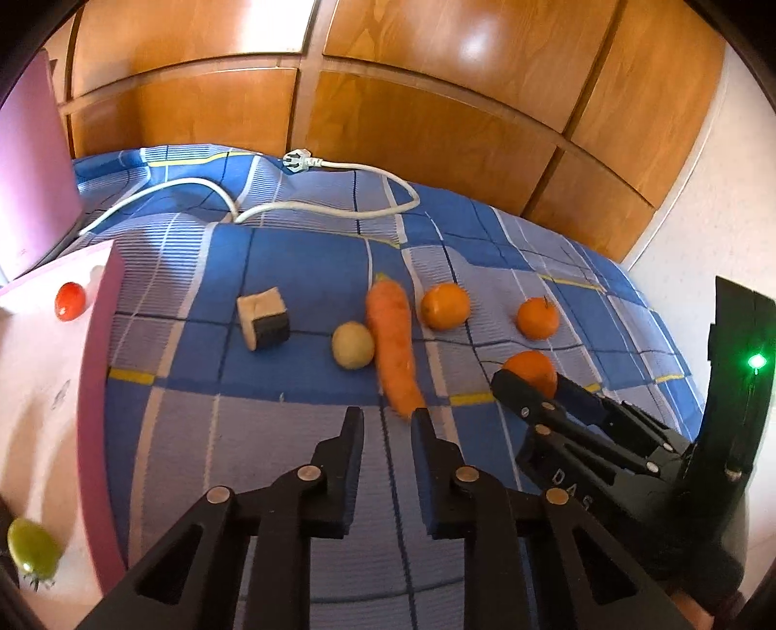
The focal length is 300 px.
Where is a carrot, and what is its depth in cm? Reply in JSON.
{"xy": [393, 344], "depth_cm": 17.6}
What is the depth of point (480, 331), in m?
0.231
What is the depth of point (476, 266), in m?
0.290
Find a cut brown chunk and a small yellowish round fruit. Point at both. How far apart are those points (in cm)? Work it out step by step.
Cut brown chunk: at (265, 318), depth ≈ 15.4 cm
Small yellowish round fruit: at (353, 345), depth ≈ 17.0 cm
Gap in the image plane ≈ 5.0 cm
Depth gap = 17.0 - 15.4 = 1.6 cm
Distance = √(gap in the image plane² + depth gap²) = √(5.0² + 1.6²) = 5.2 cm
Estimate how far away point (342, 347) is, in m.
0.170
